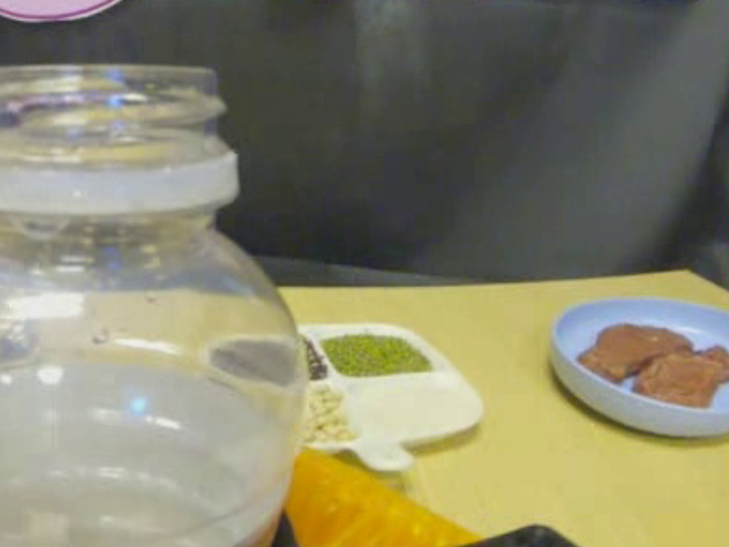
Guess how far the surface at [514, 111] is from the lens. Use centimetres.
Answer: 65.8 centimetres.
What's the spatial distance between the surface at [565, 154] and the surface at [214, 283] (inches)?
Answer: 26.2 inches.
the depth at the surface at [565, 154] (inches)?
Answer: 26.7 inches.
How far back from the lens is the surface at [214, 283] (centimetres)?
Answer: 8.3 centimetres.
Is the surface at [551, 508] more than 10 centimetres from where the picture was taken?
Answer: Yep.
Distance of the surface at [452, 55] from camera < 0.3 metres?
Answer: Nope.
